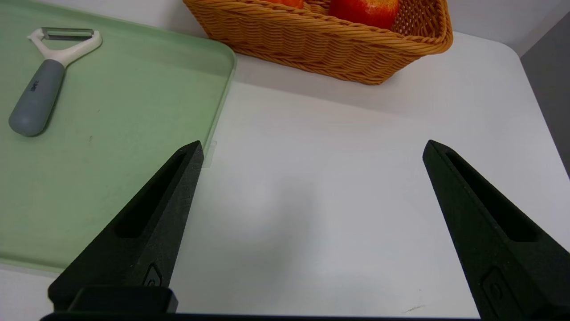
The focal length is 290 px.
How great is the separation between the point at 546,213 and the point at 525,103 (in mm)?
167

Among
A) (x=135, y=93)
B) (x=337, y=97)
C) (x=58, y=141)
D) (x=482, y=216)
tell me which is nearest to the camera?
(x=482, y=216)

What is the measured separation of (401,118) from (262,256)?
22.4cm

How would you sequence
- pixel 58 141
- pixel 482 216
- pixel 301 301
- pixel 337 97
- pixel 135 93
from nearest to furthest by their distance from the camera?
1. pixel 482 216
2. pixel 301 301
3. pixel 58 141
4. pixel 135 93
5. pixel 337 97

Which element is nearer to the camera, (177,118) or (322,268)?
(322,268)

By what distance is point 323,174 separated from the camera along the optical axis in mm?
283

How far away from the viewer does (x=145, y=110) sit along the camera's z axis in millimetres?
287

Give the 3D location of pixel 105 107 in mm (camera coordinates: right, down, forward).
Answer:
(-179, -54, 282)

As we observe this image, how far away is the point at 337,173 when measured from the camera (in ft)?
0.94

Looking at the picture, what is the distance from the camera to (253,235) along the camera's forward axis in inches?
9.56

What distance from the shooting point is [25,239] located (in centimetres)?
21.5

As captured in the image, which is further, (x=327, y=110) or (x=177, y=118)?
(x=327, y=110)

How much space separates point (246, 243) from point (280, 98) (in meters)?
0.17

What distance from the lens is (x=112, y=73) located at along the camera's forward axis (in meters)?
0.30

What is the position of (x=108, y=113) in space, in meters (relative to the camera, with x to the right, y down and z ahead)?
(-0.174, -0.048, 0.280)

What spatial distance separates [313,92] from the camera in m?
0.34

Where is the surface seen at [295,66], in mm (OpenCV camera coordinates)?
(10, -116, 349)

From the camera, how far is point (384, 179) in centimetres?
29.2

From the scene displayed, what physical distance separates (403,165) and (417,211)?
51mm

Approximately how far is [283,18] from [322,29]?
37mm

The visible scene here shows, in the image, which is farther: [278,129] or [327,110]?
[327,110]

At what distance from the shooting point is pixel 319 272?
0.24m

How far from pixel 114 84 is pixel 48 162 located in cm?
9.9
